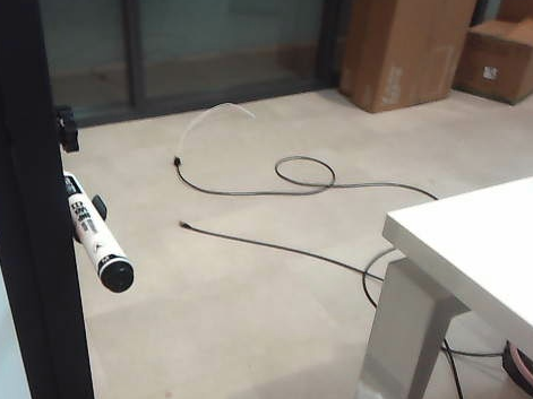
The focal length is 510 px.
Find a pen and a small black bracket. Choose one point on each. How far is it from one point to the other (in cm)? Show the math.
Pen: at (99, 246), depth: about 23.7 cm
Small black bracket: at (68, 129), depth: about 24.3 cm
Gap across the image: about 5.7 cm
Depth gap = 24.3 - 23.7 = 0.6 cm
Distance = sqrt(gap across the image^2 + depth gap^2) = sqrt(5.7^2 + 0.6^2) = 5.7 cm
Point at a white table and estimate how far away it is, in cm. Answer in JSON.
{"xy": [483, 249], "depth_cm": 41.0}
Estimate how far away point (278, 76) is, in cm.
266.4
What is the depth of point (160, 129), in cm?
237.3
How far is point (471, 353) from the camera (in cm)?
126.2
